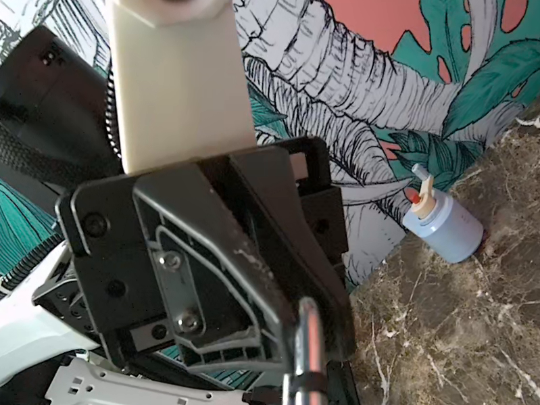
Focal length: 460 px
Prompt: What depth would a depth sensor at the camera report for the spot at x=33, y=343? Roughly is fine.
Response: about 13 inches

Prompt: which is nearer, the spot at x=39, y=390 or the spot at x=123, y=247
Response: the spot at x=123, y=247

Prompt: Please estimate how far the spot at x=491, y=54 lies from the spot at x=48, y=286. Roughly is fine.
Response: about 23 inches

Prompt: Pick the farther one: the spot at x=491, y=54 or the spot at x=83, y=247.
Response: the spot at x=491, y=54

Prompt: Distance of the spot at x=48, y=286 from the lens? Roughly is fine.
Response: about 12 inches

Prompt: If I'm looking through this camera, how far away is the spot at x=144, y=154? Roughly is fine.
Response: about 7 inches

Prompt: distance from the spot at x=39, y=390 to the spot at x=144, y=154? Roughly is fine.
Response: about 14 inches

